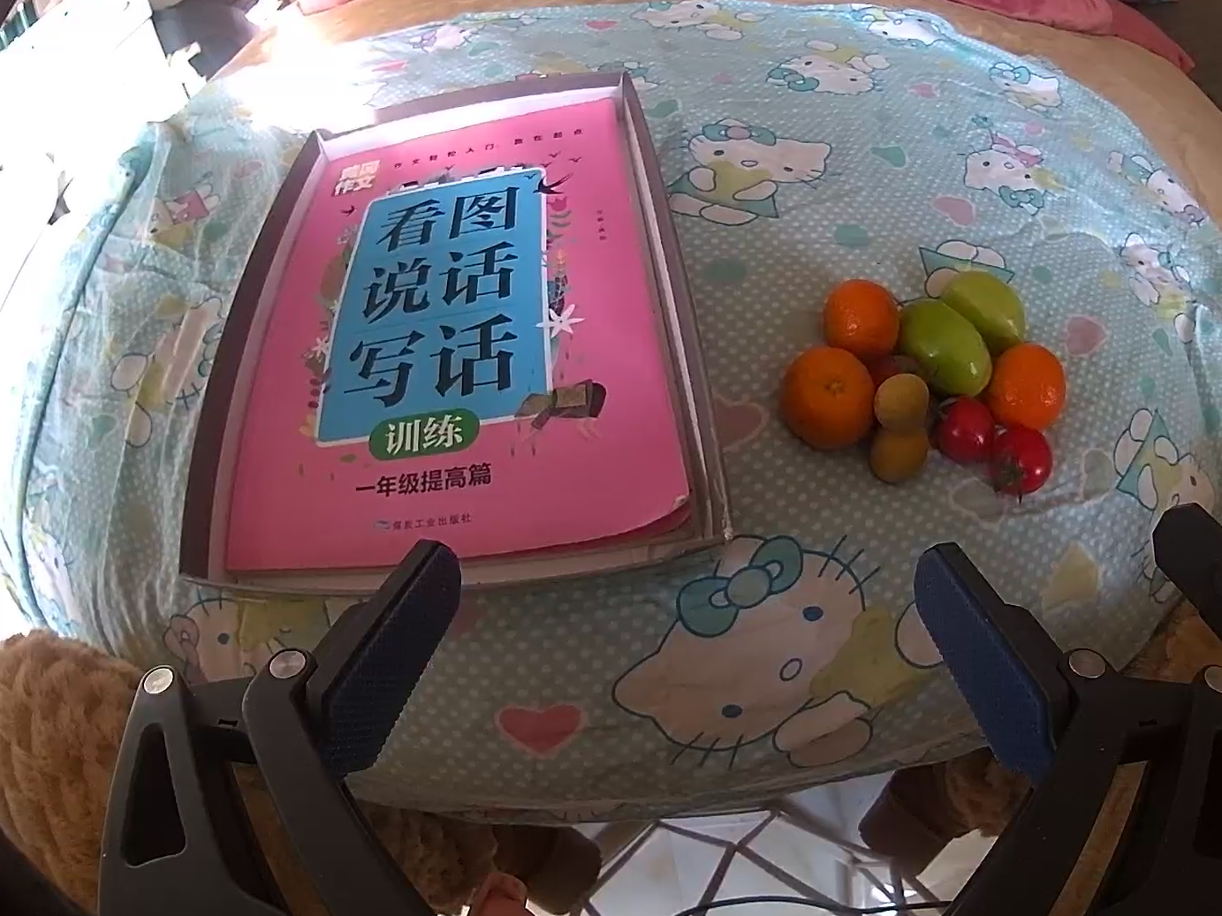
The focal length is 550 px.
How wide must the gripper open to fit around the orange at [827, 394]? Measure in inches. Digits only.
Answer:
1.5
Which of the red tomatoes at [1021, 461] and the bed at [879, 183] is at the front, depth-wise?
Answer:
red tomatoes
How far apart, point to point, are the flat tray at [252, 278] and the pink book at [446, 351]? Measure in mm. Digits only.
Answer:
133
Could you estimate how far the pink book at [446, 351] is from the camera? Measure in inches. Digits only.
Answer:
8.9
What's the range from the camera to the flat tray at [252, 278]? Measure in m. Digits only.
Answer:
0.218
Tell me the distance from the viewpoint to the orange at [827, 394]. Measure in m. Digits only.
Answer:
0.210
